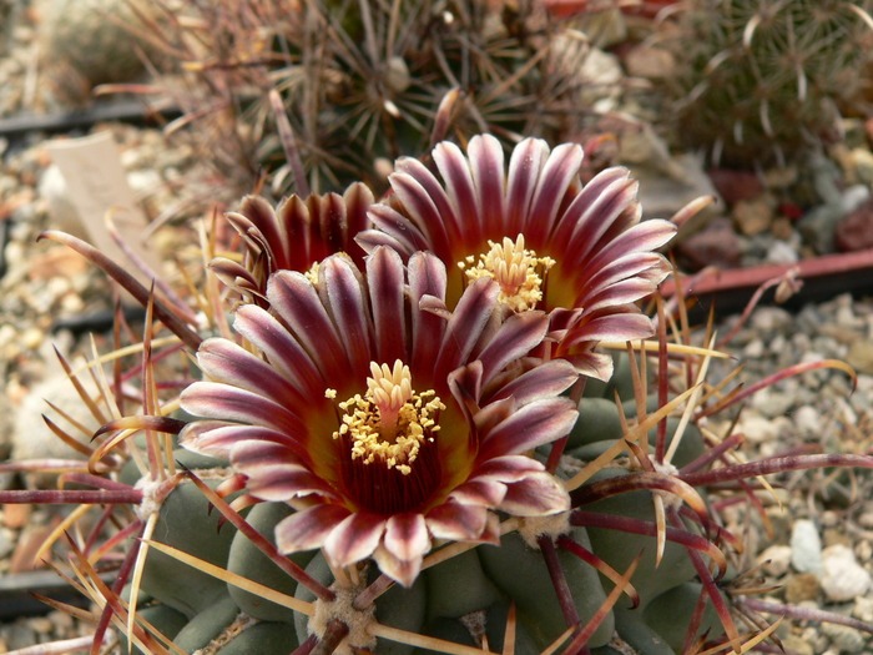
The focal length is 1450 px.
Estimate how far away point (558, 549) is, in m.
0.144
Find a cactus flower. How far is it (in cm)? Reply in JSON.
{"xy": [383, 408], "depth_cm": 13.9}
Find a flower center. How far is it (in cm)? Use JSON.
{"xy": [389, 419], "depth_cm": 14.0}
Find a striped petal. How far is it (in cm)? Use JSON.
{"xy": [238, 407], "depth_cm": 13.1}
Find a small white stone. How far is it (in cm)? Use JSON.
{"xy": [843, 574], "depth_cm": 22.5}
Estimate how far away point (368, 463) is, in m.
0.139
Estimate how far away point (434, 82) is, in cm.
23.3
